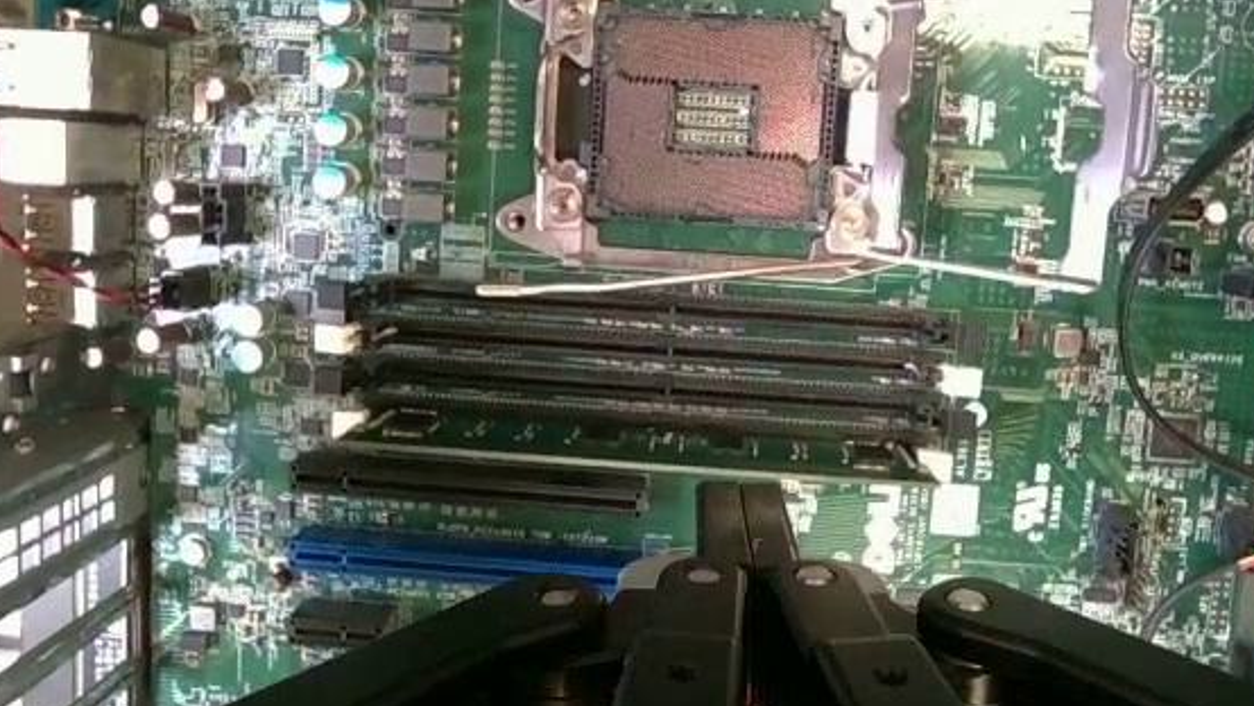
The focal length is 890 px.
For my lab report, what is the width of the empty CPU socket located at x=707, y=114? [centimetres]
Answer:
6 centimetres or so.
